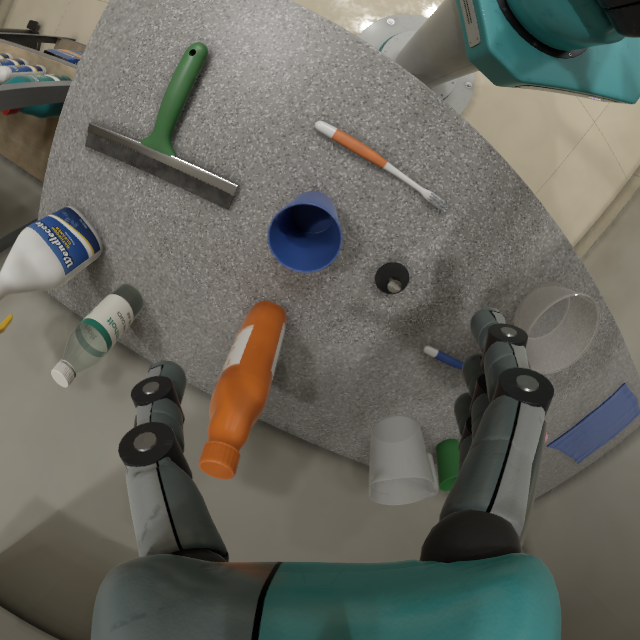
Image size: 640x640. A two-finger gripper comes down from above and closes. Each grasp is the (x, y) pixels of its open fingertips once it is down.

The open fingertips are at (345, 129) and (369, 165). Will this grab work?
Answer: No

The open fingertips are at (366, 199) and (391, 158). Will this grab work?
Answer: No

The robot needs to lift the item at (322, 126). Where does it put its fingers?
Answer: [[363, 174], [385, 141]]

